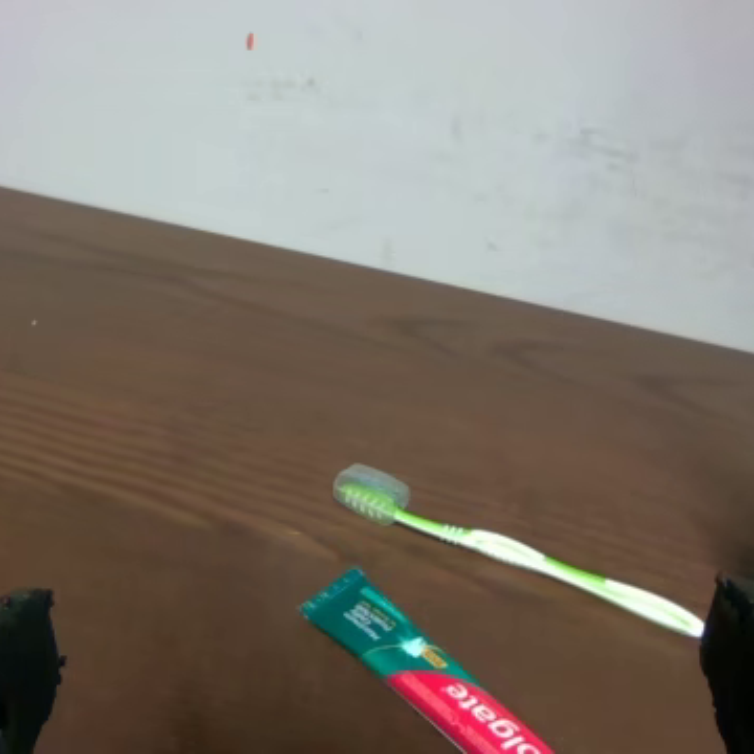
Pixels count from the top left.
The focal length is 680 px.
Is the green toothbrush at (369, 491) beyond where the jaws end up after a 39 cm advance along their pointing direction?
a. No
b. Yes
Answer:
a
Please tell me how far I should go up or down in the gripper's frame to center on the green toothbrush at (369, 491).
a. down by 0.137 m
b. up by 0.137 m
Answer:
a
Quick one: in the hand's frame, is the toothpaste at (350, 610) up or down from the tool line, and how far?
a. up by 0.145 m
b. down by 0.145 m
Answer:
b
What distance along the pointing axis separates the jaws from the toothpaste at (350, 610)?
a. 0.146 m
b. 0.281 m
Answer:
a
